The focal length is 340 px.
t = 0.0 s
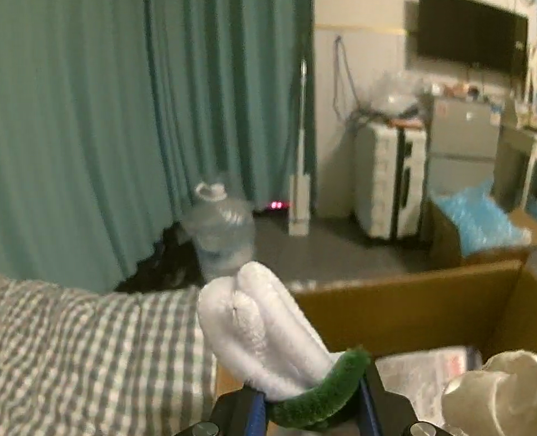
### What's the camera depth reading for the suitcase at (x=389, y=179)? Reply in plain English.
It's 1.55 meters away.

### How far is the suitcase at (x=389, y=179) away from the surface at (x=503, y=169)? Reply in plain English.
That's roughly 0.84 meters.

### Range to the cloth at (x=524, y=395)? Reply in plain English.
The depth is 0.09 meters.

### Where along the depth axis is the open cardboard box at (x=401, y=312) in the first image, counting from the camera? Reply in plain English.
That's 0.22 meters.

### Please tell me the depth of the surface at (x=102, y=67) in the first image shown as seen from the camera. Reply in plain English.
It's about 1.30 meters away.

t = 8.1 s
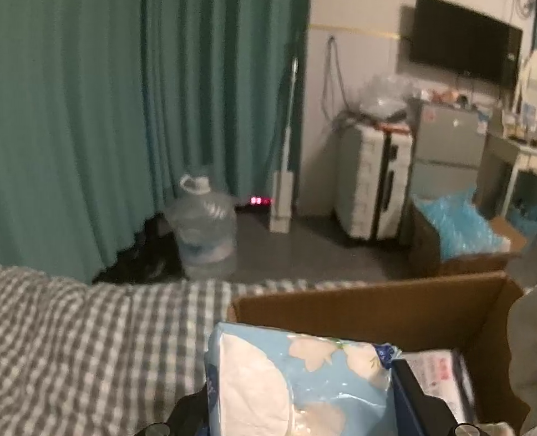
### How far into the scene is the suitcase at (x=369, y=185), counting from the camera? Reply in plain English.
The depth is 1.59 meters.

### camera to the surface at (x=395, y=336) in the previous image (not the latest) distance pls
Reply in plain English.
0.23 meters from the camera.

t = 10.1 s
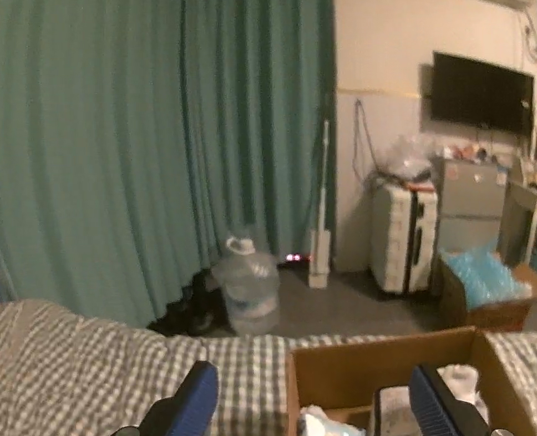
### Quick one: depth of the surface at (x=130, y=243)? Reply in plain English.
Roughly 1.45 meters.

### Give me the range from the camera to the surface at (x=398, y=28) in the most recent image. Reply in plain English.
Approximately 1.74 meters.

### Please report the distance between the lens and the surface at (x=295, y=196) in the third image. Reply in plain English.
Roughly 2.18 meters.

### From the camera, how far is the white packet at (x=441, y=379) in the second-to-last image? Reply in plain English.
The camera is 0.19 meters from the white packet at (x=441, y=379) in the second-to-last image.

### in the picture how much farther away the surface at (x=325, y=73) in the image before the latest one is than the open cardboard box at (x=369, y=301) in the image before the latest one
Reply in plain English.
Estimated 1.56 meters.

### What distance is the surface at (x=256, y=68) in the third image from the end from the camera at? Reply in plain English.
Looks like 1.85 meters.

